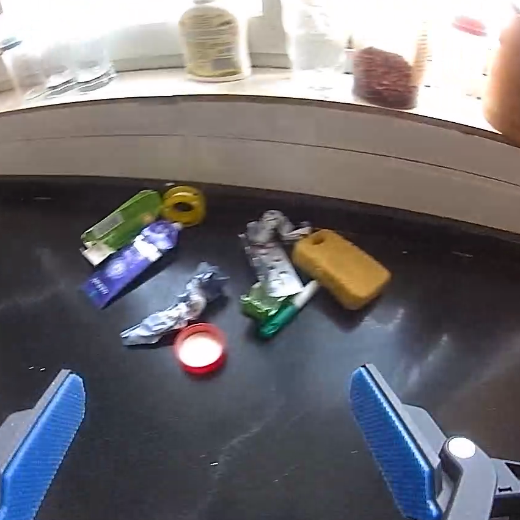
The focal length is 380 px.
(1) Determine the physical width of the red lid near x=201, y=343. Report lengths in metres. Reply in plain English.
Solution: I'd say 0.053 m.
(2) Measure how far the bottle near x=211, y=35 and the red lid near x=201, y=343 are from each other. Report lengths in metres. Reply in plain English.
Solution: Best guess: 0.338 m.
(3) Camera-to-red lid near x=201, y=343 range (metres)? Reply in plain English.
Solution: Close to 0.383 m.
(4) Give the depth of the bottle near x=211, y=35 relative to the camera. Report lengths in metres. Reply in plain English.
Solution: It's 0.356 m away.
